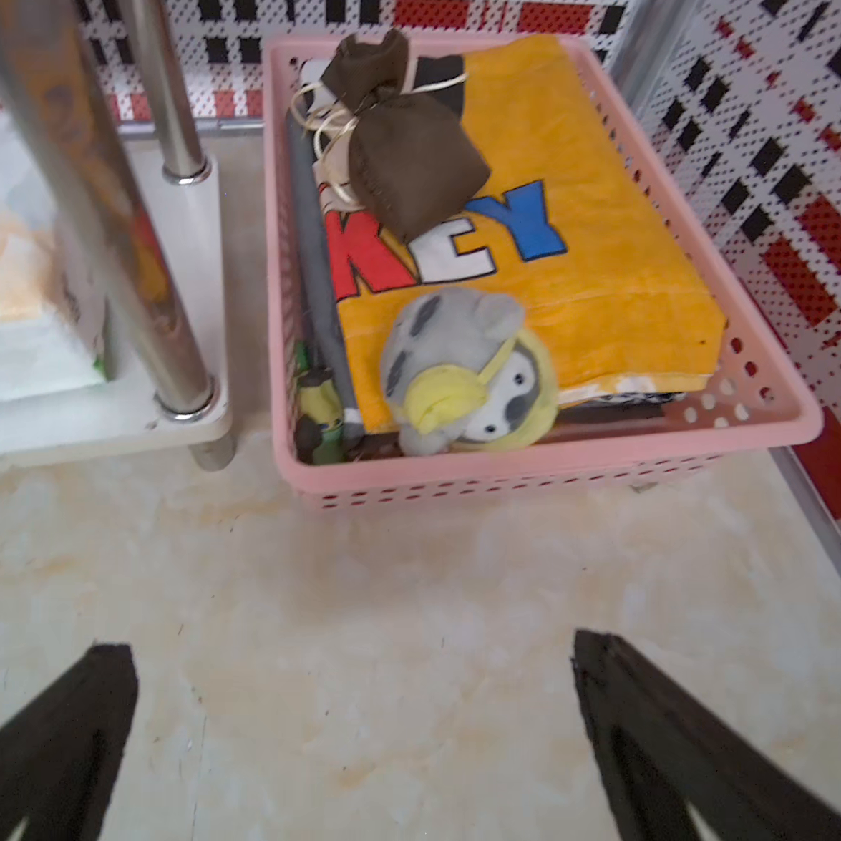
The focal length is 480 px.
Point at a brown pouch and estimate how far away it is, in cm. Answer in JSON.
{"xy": [416, 165], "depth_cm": 27.2}
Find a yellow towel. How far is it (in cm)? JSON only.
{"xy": [564, 240], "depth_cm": 27.9}
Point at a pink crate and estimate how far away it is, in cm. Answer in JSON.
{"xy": [755, 406], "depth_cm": 25.5}
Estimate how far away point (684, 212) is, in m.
0.298
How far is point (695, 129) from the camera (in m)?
0.436
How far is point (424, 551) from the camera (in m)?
0.271
